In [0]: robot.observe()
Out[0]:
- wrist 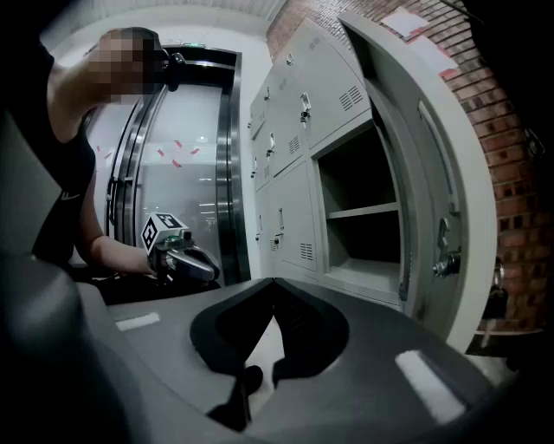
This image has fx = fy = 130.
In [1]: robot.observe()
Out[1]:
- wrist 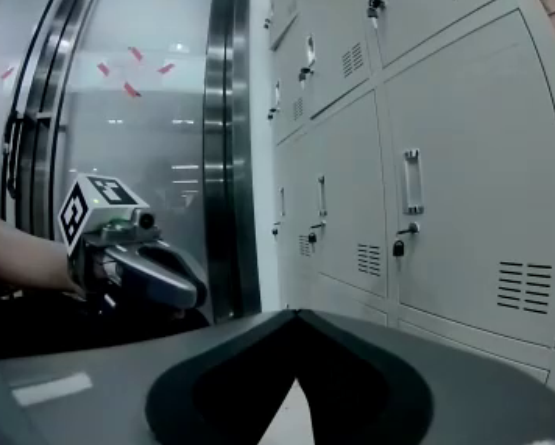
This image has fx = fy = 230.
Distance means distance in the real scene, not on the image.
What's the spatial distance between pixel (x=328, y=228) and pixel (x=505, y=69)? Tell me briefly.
roughly 0.500 m
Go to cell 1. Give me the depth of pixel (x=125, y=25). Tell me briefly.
Close to 0.884 m.
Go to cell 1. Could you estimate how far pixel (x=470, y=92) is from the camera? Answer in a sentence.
That's 0.235 m.
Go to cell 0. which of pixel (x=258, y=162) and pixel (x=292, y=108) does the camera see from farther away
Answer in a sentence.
That's pixel (x=258, y=162).
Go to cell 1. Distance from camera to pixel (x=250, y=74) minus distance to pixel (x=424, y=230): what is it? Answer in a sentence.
That's about 0.563 m.
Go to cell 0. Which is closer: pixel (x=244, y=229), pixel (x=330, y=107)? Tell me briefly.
pixel (x=330, y=107)
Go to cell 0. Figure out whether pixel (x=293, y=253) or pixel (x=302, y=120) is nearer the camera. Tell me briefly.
pixel (x=302, y=120)
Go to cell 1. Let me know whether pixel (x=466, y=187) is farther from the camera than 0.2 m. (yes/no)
yes
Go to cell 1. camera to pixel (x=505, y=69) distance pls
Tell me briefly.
Somewhere near 0.180 m.
